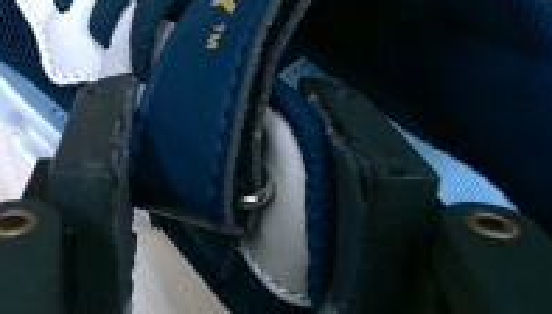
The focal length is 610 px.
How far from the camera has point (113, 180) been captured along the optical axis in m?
0.07

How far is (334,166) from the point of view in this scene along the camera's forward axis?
8.9cm

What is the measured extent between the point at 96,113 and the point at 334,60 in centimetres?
7.8

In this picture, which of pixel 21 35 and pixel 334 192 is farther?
pixel 21 35

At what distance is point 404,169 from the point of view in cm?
8.0

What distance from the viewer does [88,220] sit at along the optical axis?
0.239 feet

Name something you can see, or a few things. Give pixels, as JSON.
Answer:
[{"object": "navy sneaker", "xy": [133, 18]}]

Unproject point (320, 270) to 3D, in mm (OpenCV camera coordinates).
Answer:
(6, 16, 90)

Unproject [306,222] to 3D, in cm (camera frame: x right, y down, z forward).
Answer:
(0.4, 0.9, 9.1)

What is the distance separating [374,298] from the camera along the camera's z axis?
3.25 inches

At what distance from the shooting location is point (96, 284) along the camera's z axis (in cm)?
7.5

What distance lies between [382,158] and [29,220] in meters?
0.04

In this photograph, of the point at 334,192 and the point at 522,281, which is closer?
the point at 522,281

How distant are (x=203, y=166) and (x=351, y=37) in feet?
0.24

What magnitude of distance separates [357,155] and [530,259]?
23 mm

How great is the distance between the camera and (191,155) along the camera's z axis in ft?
0.28

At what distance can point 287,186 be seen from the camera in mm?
91
